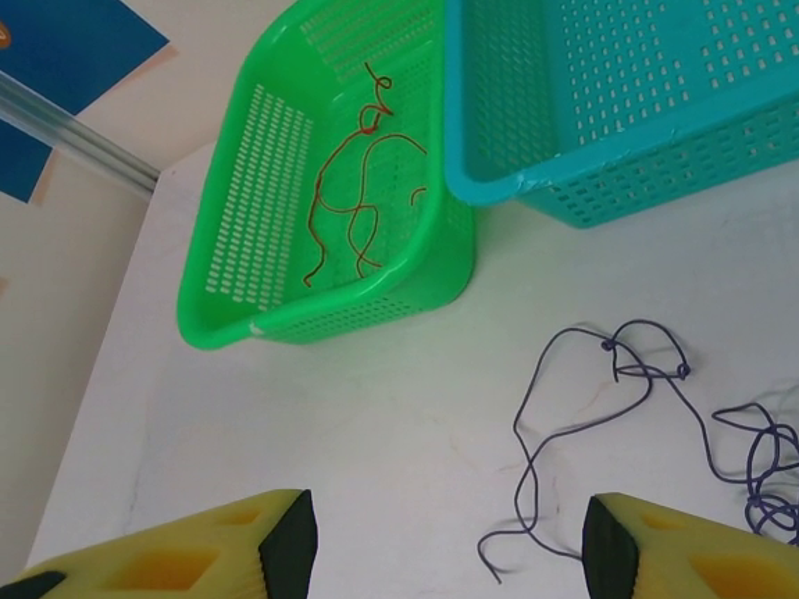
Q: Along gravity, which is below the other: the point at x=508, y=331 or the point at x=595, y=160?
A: The point at x=508, y=331
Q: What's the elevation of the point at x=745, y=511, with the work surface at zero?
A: About 0.0 cm
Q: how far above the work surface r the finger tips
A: About 21.9 cm
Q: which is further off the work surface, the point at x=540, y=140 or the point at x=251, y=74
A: The point at x=251, y=74
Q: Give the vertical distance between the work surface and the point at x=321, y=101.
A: About 1.9 cm
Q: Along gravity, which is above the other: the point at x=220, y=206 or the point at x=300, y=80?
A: The point at x=220, y=206
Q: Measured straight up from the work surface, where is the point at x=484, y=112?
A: About 8.3 cm
